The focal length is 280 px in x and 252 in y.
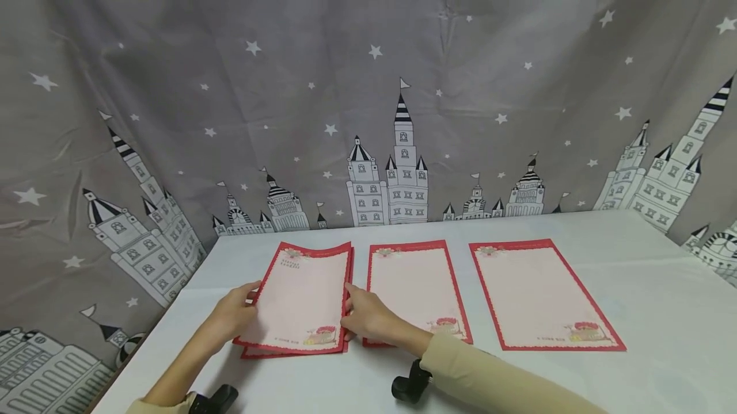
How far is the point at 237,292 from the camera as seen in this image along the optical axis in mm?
421

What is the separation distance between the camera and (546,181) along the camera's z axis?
0.628 m

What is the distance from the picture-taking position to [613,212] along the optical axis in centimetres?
64.0

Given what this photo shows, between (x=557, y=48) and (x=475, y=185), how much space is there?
0.969ft

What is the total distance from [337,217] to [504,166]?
40.6 centimetres

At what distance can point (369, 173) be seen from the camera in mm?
626

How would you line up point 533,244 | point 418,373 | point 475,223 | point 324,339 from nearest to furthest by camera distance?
point 418,373 → point 324,339 → point 533,244 → point 475,223

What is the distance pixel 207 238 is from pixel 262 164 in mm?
274

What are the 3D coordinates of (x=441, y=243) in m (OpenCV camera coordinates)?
(0.135, 0.091, 0.617)

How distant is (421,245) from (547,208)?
0.324 metres

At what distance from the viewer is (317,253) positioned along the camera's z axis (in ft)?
1.990

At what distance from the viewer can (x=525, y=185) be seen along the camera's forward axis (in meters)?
0.634

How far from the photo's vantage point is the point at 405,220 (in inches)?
27.51

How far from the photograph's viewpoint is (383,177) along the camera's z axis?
0.632 m

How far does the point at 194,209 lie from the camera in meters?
0.649

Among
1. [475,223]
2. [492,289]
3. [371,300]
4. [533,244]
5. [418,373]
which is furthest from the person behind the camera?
[475,223]

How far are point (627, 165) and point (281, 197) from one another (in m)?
0.769

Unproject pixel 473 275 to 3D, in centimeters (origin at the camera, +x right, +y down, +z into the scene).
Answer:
(17.8, 14.6, 53.2)

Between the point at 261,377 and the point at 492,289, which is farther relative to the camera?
the point at 492,289

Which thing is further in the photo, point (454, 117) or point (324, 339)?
point (454, 117)

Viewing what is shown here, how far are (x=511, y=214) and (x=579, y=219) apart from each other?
14.1 cm

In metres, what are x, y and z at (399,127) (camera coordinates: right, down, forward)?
(0.039, -0.182, 0.566)

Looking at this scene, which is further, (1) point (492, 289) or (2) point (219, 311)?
(1) point (492, 289)
